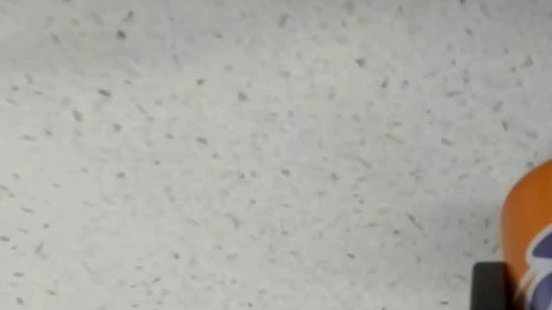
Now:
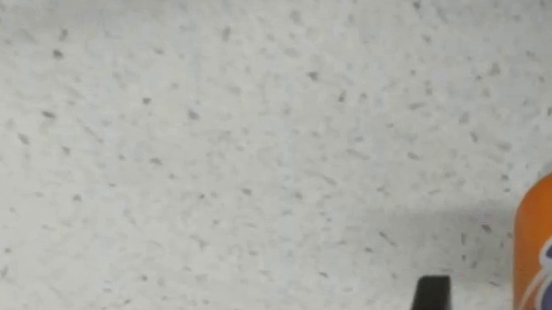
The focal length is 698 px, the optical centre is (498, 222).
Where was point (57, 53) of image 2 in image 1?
[119, 34]
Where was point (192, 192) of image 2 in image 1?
[233, 172]
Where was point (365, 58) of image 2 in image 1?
[409, 48]
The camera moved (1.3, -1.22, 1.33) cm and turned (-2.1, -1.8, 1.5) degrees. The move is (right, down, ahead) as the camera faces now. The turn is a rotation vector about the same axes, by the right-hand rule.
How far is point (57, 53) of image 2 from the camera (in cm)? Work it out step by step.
Match in image 1: (119, 34)
Lens distortion: small
Corrected for the turn = (119, 34) rotated by (2.1, 1.8, -1.5) degrees = (138, 19)
Disparity in x = 138 - 57 = 81 px
Pixels from centre = 138 - 498 = -360 px
Depth = (focal length × move right - pixels from centre × move ahead) / disparity = (698 × 1.3 - (-360) × 1.33) / 81 = (907.4 - (-478.8)) / 81 = 1386.2 / 81 = 17.1 cm
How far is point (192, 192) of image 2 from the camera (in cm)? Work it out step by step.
Match in image 1: (233, 172)
Lens distortion: small
Corrected for the turn = (233, 172) rotated by (2.1, 1.8, -1.5) degrees = (255, 154)
Disparity in x = 255 - 192 = 63 px
Pixels from centre = 255 - 498 = -243 px
Depth = (focal length × move right - pixels from centre × move ahead) / disparity = (698 × 1.3 - (-243) × 1.33) / 63 = (907.4 - (-323.19)) / 63 = 1230.59 / 63 = 19.5 cm
